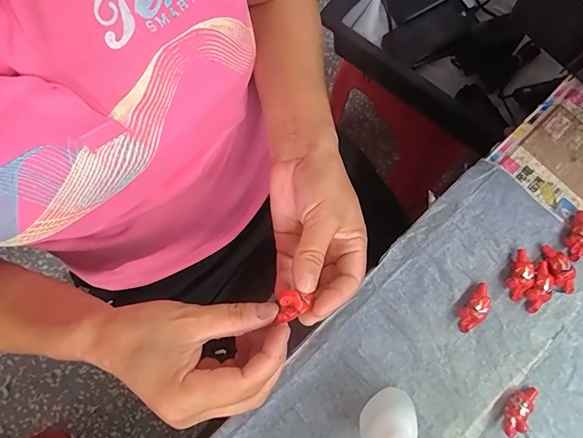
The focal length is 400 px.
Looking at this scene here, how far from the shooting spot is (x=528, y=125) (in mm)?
358

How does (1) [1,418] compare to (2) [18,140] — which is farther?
(1) [1,418]

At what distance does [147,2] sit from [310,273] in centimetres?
18.7

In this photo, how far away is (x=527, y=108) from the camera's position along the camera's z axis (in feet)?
1.960

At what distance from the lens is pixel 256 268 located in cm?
47.4

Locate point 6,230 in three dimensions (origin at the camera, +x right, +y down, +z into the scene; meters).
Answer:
(-0.181, 0.007, 0.265)

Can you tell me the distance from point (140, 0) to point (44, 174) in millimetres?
118

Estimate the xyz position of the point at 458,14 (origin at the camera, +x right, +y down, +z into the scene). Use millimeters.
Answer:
(279, -339, 644)

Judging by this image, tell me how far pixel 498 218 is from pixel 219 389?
26.4cm

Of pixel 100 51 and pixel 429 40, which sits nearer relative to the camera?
pixel 100 51

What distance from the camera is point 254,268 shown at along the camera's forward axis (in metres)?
0.475

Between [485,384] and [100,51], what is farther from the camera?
[485,384]

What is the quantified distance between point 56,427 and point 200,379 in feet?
3.284

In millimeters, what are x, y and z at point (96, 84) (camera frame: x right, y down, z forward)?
(-105, -73, 222)

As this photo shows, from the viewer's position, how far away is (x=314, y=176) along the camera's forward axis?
11.63 inches

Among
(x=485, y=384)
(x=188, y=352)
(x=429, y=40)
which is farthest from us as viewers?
(x=429, y=40)

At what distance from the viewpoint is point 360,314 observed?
331 mm

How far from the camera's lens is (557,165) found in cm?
34.3

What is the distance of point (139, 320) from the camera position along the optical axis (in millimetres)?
263

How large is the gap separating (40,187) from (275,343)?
0.173 m

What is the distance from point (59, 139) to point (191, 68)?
0.285ft

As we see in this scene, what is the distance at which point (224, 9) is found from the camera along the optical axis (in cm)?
24.0

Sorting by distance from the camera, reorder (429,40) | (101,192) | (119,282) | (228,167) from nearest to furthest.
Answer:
(101,192) → (228,167) → (119,282) → (429,40)
